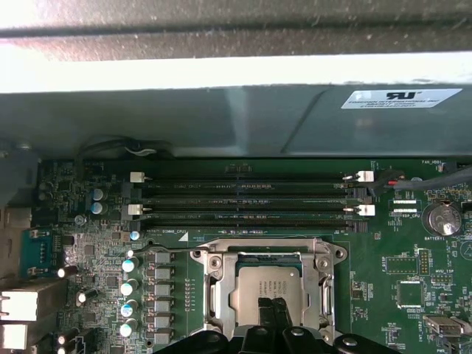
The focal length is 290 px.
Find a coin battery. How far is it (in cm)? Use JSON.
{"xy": [445, 220], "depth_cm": 18.5}
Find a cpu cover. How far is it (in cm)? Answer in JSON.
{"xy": [217, 296], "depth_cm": 18.6}
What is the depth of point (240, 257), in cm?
19.0
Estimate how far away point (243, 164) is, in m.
0.199
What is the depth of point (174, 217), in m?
0.197
